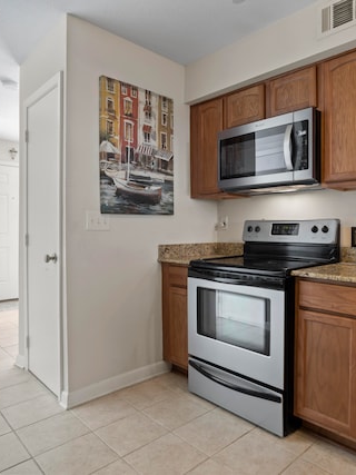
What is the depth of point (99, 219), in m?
2.334
